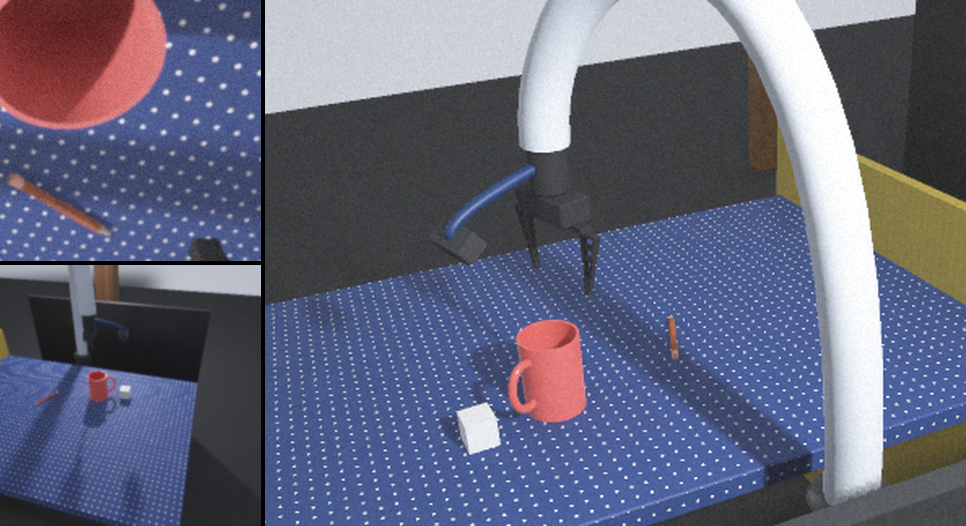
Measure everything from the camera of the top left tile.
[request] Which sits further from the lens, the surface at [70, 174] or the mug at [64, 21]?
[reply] The surface at [70, 174] is the more distant one.
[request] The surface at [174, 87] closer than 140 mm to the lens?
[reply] No
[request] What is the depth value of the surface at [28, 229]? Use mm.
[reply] Roughly 408 mm from the viewpoint.
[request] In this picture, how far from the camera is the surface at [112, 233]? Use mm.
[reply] The surface at [112, 233] sits about 428 mm away.
